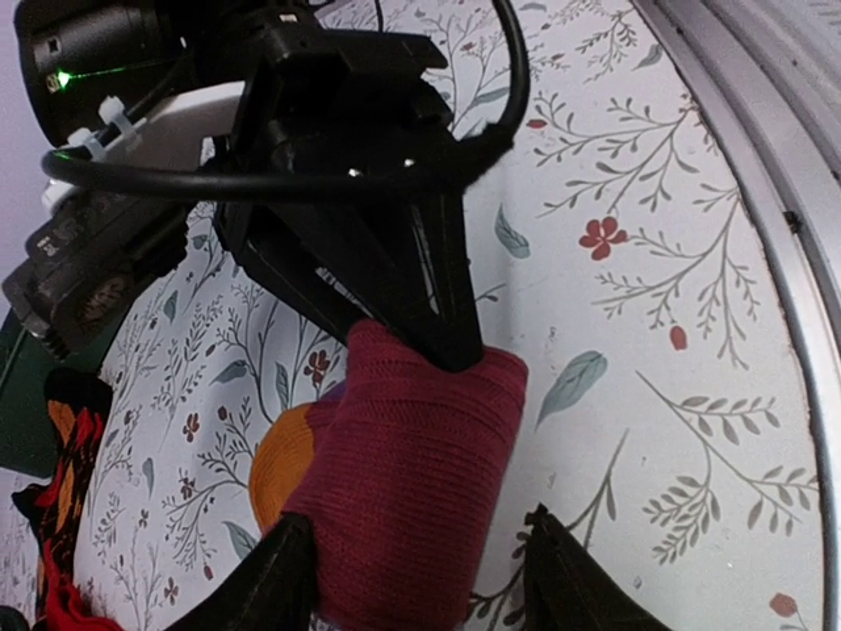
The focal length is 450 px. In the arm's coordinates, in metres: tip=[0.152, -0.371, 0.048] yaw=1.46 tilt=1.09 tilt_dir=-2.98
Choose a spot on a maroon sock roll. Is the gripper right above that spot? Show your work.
Maroon sock roll: pixel (408, 487)
Where the gripper would land: (417, 535)
Gap right in the picture ≈ -0.001 m
Gap up in the picture ≈ 0.011 m
Picture right, in the arm's axes = (cos(yaw), sin(yaw)) = (cos(1.46), sin(1.46)) = (0.111, 0.994)
Picture up, in the arm's axes = (-sin(yaw), cos(yaw)) = (-0.994, 0.111)
Move = gap right × picture right + gap up × picture up = -0.001 × (0.111, 0.994) + 0.011 × (-0.994, 0.111) = (-0.011, 0.000) m
New position = tip + move = (0.152, -0.371) + (-0.011, 0.000) = (0.141, -0.371) m
Distance to move = √((-0.011)² + 0.000²) = 0.011 m
Lined up (within 0.02 m)? 0.011 < 0.02, so yes
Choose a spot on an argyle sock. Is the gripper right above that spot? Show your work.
Argyle sock: pixel (65, 460)
Where the gripper would land: (417, 535)
Gap right in the picture ≈ -0.356 m
Gap up in the picture ≈ 0.040 m
Picture right, in the arm's axes = (cos(yaw), sin(yaw)) = (cos(1.46), sin(1.46)) = (0.111, 0.994)
Picture up, in the arm's axes = (-sin(yaw), cos(yaw)) = (-0.994, 0.111)
Move = gap right × picture right + gap up × picture up = -0.356 × (0.111, 0.994) + 0.040 × (-0.994, 0.111) = (-0.079, -0.349) m
New position = tip + move = (0.152, -0.371) + (-0.079, -0.349) = (0.073, -0.720) m
Distance to move = √((-0.079)² + (-0.349)²) = 0.358 m
Lined up (within 0.02 m)? 0.358 ≥ 0.02, so no
